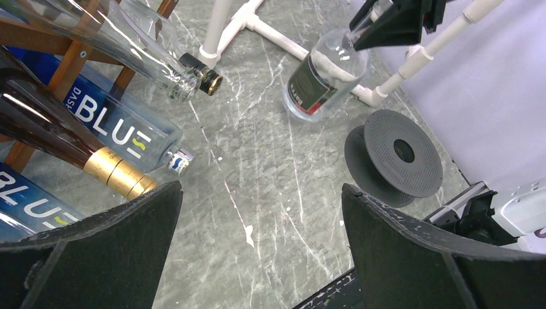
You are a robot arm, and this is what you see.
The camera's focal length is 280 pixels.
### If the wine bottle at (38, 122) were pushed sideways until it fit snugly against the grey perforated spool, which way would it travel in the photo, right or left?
right

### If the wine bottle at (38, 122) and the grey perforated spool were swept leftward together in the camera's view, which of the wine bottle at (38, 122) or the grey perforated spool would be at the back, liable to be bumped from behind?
the grey perforated spool

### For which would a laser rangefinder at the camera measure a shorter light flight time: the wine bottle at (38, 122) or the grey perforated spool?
the wine bottle

